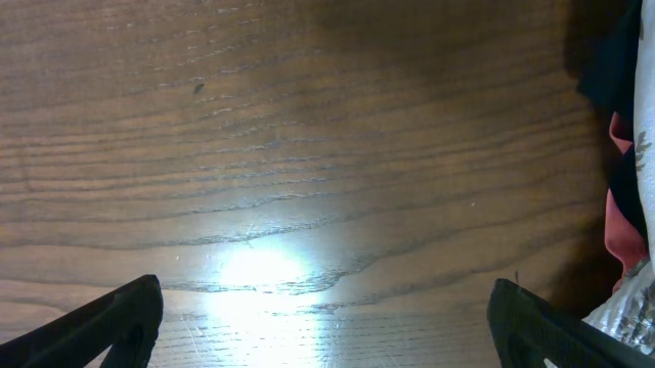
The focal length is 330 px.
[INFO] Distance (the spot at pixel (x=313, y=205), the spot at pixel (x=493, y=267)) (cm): 10.2
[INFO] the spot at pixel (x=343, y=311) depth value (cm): 18.8
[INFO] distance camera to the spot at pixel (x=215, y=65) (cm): 16.4
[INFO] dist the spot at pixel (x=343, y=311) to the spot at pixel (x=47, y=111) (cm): 19.4
